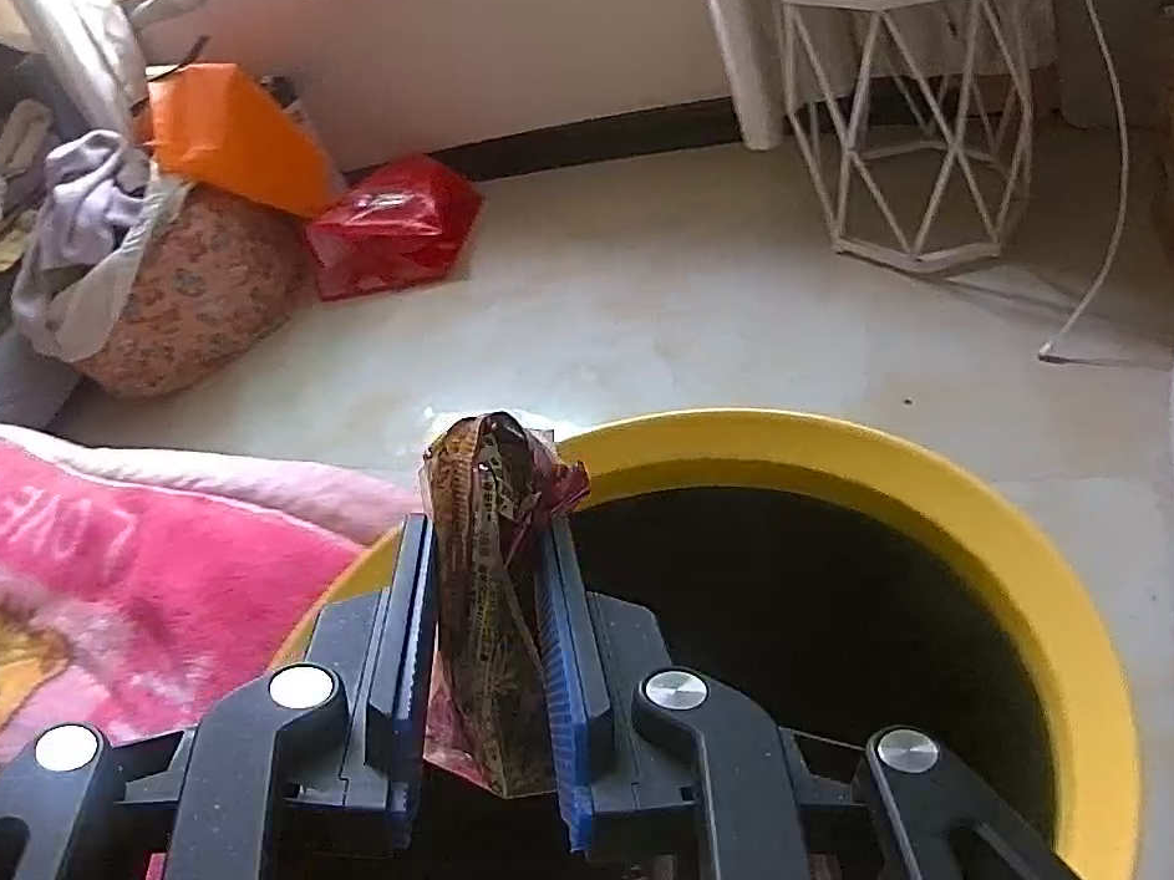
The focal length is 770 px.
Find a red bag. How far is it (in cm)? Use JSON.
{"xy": [399, 229], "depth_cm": 143.3}
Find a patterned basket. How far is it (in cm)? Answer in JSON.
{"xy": [225, 274], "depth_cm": 145.4}
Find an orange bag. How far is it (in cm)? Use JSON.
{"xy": [225, 133], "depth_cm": 139.1}
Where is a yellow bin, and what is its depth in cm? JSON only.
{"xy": [903, 488], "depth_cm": 20.1}
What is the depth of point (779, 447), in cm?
23.3
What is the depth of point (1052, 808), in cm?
12.4
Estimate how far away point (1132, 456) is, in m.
0.60
